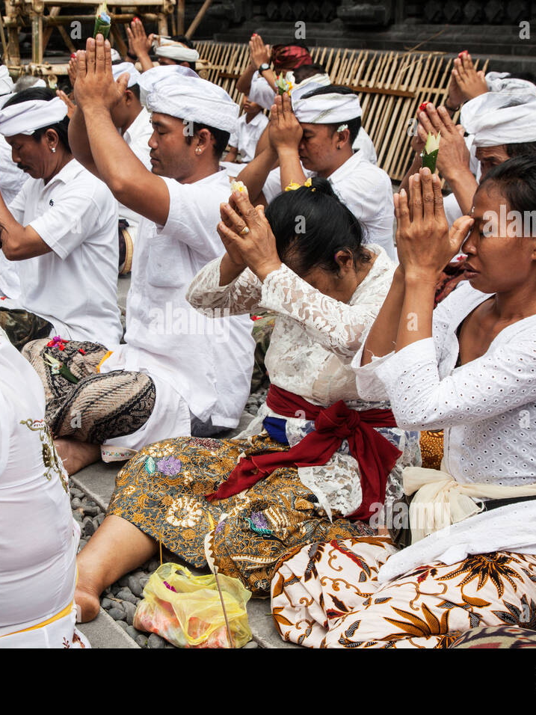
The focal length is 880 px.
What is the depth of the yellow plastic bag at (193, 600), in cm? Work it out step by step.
Edges: (133, 617), (248, 617)
Real size ≈ 33.7 cm
Apparent size = 248 - 133 = 115 px
Depth = focal length · real size / apparent size = 880 · 33.7 / 115 = 257.9 cm
